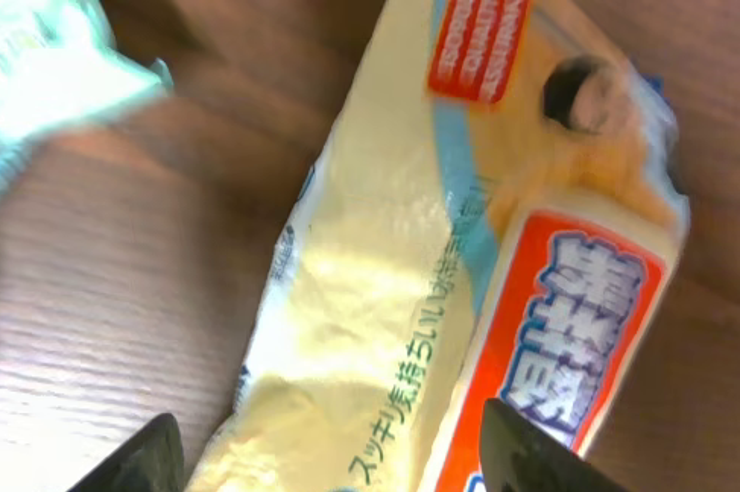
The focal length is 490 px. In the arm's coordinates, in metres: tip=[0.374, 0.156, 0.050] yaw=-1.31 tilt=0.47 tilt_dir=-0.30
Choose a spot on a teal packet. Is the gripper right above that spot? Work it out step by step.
Teal packet: pixel (11, 75)
Going straight down, the gripper lands at: (278, 391)
Error right in the picture ≈ -0.057 m
Error up in the picture ≈ 0.072 m
Picture right, in the arm's axes = (cos(yaw), sin(yaw)) = (cos(-1.31), sin(-1.31)) = (0.258, -0.966)
Picture up, in the arm's axes = (-sin(yaw), cos(yaw)) = (0.966, 0.258)
Move = error right × picture right + error up × picture up = -0.057 × (0.258, -0.966) + 0.072 × (0.966, 0.258) = (0.055, 0.074) m
Goal = tip + move = (0.374, 0.156) + (0.055, 0.074) = (0.429, 0.230) m
Distance to move = √(0.055² + 0.074²) = 0.092 m
Lined up (within 0.02 m)? 0.092 ≥ 0.02, so no
